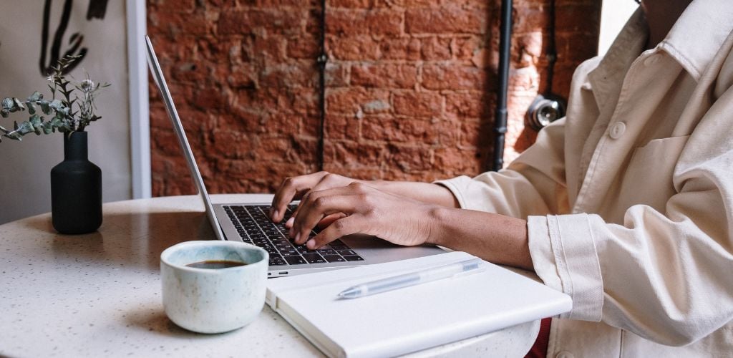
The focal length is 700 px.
Question: What distance separates the jacket cuff at column 568, row 261 from the camera?
[a] 17 cm
[b] 69 cm
[c] 34 cm
Answer: [b] 69 cm

Question: What would you say the width of the white ceramic mug at column 213, row 286 is?
[a] 8 cm
[b] 14 cm
Answer: [a] 8 cm

Question: How long is the pen at column 410, row 278?
[a] 13 cm
[b] 7 cm
Answer: [a] 13 cm

Question: What does the pen at column 410, row 278 measure across, in cm? Roughly is fine.
Answer: 1 cm.

Question: which of the white ceramic mug at column 213, row 286 and the pen at column 410, row 278 does the camera see from farther away
[a] the white ceramic mug
[b] the pen
Answer: [b] the pen

